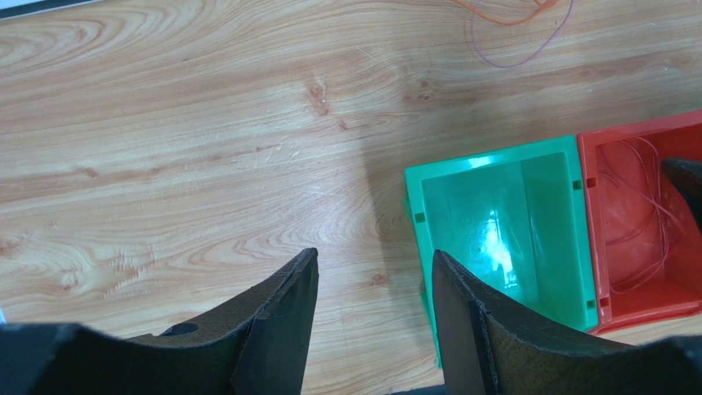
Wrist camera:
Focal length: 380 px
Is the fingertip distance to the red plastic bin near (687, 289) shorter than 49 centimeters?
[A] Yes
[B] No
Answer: A
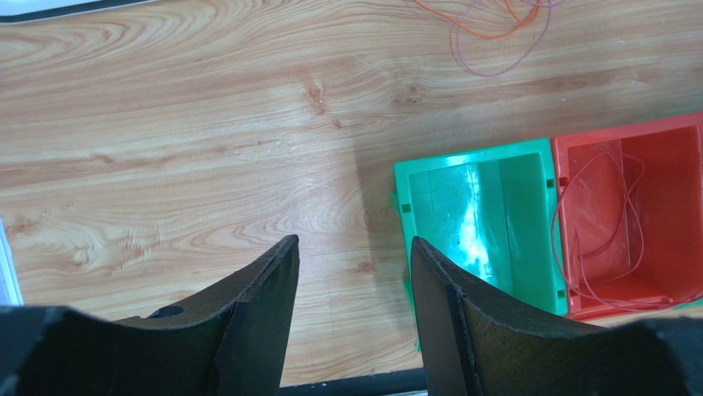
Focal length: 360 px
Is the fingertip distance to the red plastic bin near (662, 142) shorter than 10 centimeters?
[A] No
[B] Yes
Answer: A
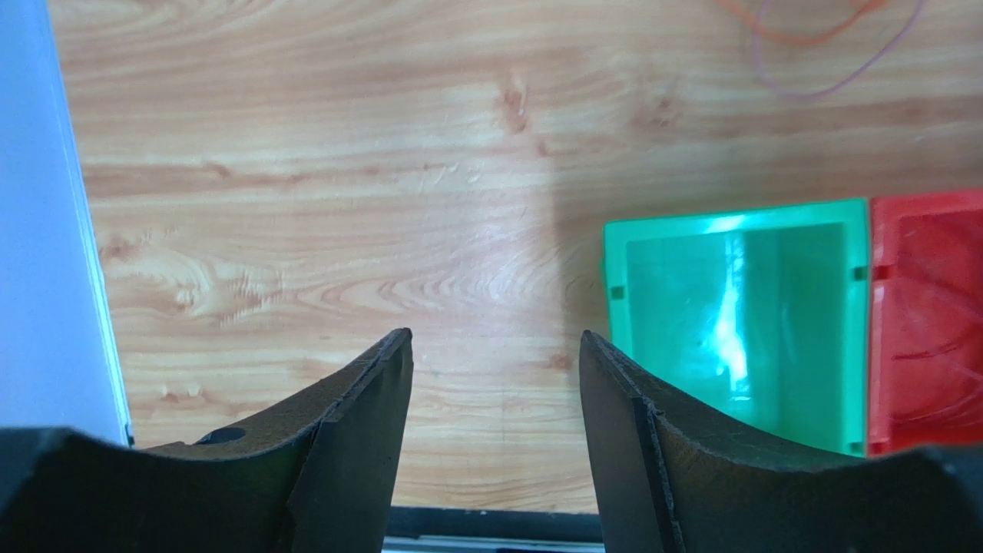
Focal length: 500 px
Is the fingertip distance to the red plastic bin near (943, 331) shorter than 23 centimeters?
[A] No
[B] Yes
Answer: A
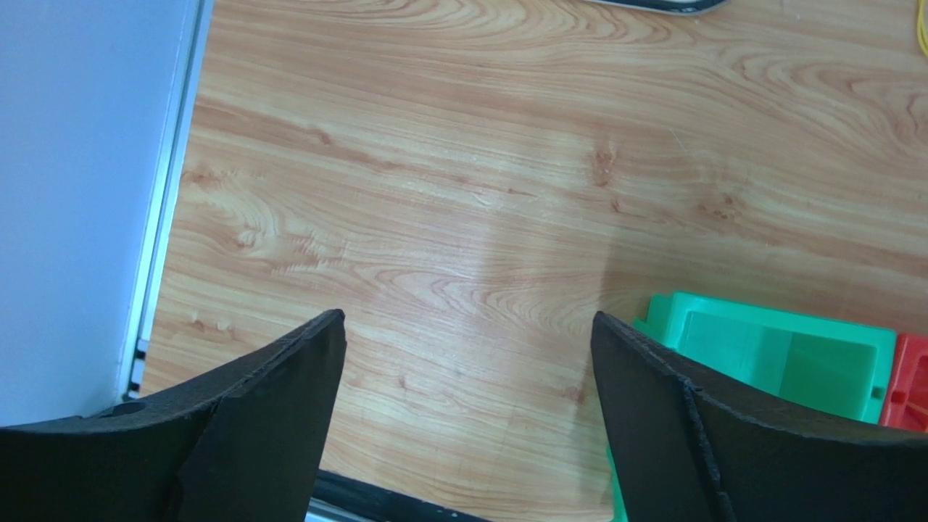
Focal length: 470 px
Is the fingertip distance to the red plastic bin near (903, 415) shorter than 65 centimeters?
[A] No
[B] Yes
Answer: B
